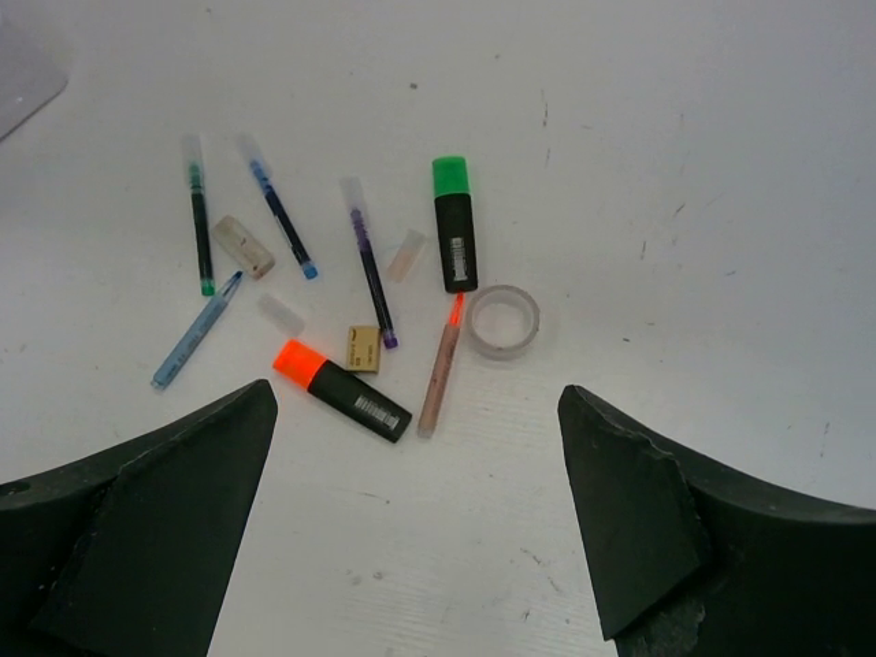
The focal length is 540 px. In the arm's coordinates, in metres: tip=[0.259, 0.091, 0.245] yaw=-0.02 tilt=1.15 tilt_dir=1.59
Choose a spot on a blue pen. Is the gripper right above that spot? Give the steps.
Blue pen: pixel (216, 304)
Going straight down, the gripper lands at: (461, 447)
Error right in the image ~ -0.183 m
Error up in the image ~ 0.105 m
Image right, in the arm's axes = (cos(yaw), sin(yaw)) = (cos(-0.02), sin(-0.02)) = (1.000, -0.020)
Image up, in the arm's axes = (-sin(yaw), cos(yaw)) = (0.020, 1.000)
Move = error right * image right + error up * image up = -0.183 * (1.000, -0.020) + 0.105 * (0.020, 1.000) = (-0.181, 0.109) m
Goal = tip + move = (0.259, 0.091) + (-0.181, 0.109) = (0.078, 0.200) m
Distance to move = sqrt((-0.181)**2 + 0.109**2) = 0.211 m
Lined up (within 0.02 m)? 0.211 >= 0.02, so no
